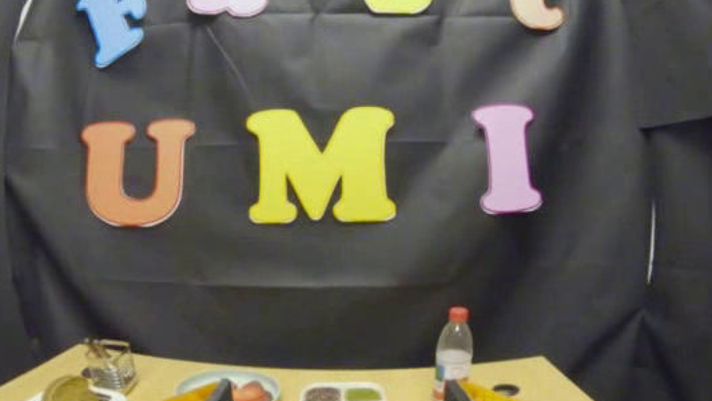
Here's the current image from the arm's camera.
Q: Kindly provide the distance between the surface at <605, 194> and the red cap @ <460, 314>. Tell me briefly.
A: Best guess: 623 millimetres.
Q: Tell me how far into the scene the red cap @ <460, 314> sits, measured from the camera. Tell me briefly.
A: Depth: 656 millimetres.
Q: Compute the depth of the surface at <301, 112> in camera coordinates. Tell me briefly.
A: The depth is 1024 millimetres.
